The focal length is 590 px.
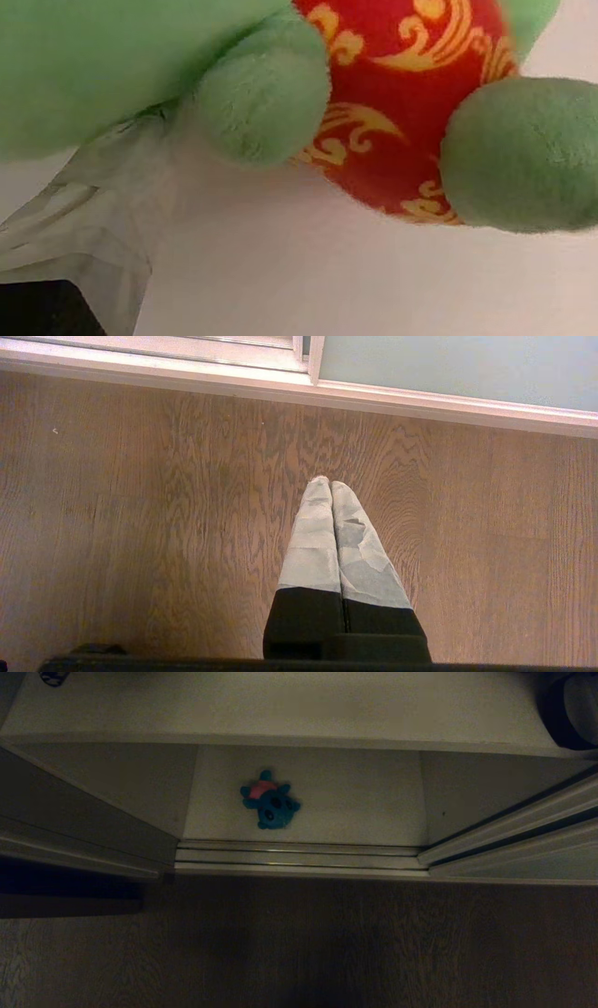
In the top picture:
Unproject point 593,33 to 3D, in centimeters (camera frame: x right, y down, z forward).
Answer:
(11.5, -5.2, 21.6)

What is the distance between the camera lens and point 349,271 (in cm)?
18.5

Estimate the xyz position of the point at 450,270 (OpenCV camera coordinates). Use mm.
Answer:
(49, 33, 188)

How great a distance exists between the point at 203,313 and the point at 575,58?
0.161m

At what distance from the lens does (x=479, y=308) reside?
0.186 metres

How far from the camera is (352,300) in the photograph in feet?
0.601

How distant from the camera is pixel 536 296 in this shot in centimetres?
18.9

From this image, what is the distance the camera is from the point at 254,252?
0.605 feet

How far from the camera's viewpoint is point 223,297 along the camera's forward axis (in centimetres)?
18.0

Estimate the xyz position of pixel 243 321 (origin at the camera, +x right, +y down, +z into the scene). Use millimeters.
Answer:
(-16, 45, 179)

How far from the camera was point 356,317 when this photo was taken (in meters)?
0.182

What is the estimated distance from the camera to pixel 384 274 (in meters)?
0.186

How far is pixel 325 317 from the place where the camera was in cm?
18.1
